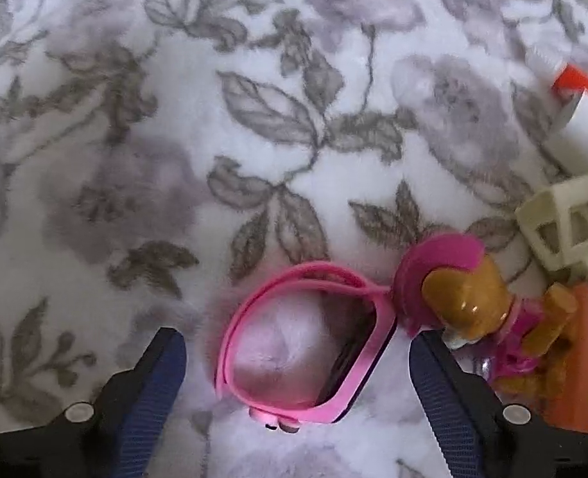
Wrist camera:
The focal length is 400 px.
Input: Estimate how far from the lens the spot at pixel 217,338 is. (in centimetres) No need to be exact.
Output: approx. 14 centimetres
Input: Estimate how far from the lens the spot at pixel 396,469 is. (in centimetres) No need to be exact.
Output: approx. 13 centimetres
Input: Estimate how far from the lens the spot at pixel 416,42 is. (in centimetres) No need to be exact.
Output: approx. 18 centimetres
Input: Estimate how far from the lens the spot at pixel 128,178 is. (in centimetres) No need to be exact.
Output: approx. 15 centimetres
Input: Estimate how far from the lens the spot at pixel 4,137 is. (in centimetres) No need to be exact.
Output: approx. 16 centimetres
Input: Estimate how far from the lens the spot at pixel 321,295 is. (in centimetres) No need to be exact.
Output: approx. 15 centimetres
